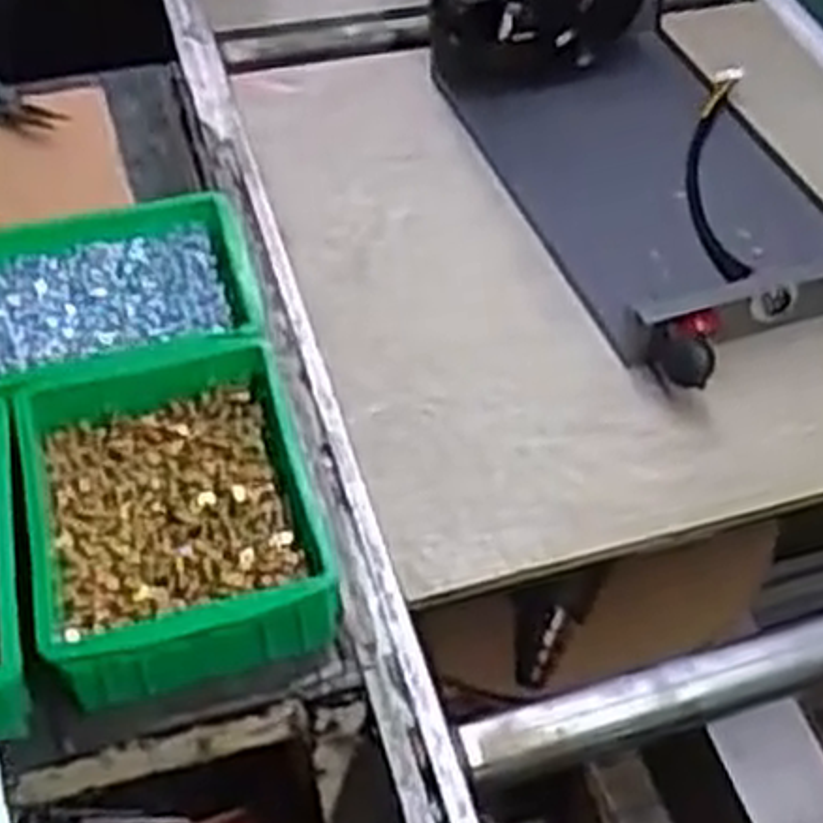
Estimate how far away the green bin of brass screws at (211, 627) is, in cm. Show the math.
Endpoints: (122, 366), (202, 686)
True size ≈ 22.2 cm
Size in pixels = √((202 - 122)² + (686 - 366)²) = 330 px
Focal length ≈ 1390 px
Distance from the camera = focal length × true size / size in pixels = 1390 × 22.2 / 330 = 93.5 cm
